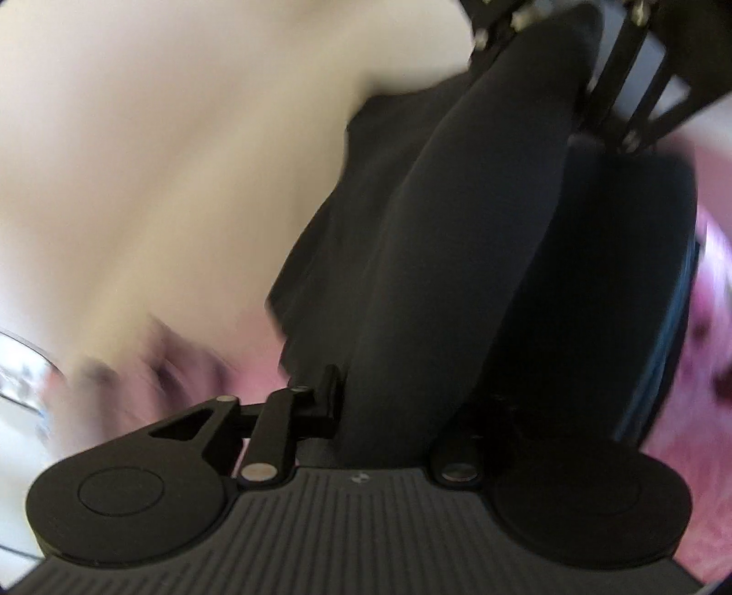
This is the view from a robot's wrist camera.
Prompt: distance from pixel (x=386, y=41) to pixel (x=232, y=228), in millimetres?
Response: around 302 mm

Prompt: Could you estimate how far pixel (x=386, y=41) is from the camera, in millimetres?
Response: around 305 mm

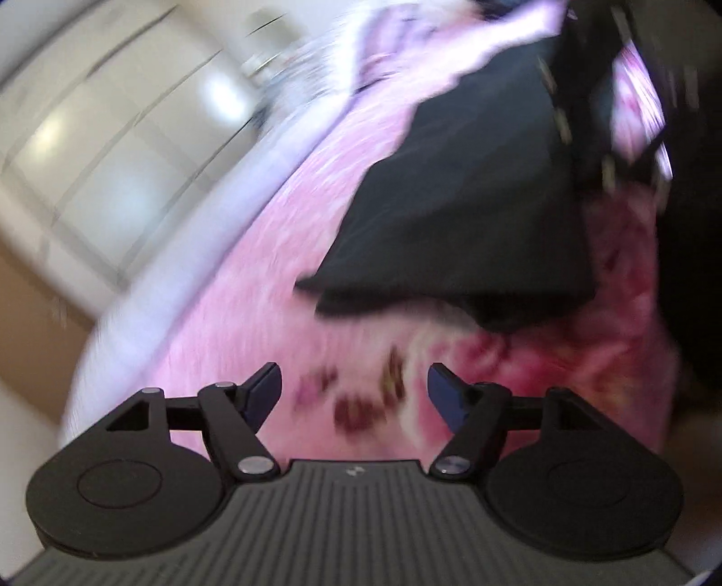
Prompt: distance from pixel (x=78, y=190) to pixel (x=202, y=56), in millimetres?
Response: around 1293 mm

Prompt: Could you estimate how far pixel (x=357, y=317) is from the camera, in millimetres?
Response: around 293 mm

